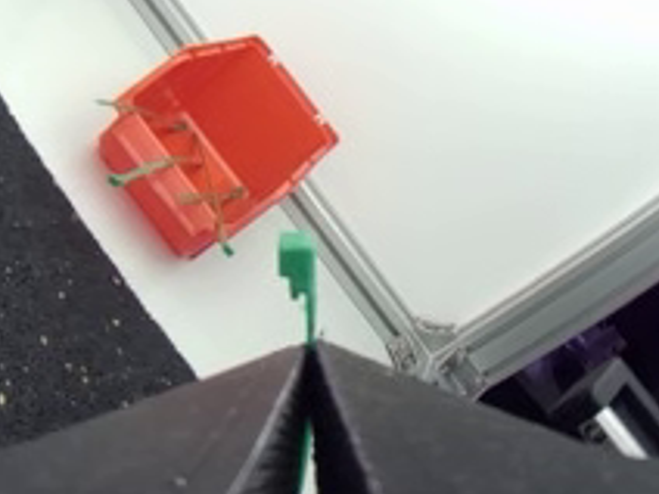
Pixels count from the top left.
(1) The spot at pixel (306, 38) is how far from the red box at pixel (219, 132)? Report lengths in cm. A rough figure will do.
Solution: Roughly 17 centimeters in a straight line.
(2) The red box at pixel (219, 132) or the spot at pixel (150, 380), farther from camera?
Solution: That's the red box at pixel (219, 132).
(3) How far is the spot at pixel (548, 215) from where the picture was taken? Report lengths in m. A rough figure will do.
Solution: It's roughly 0.81 meters from the lens.
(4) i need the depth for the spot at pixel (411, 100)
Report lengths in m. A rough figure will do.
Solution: Roughly 0.81 meters from the viewpoint.
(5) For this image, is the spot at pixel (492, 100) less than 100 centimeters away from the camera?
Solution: Yep
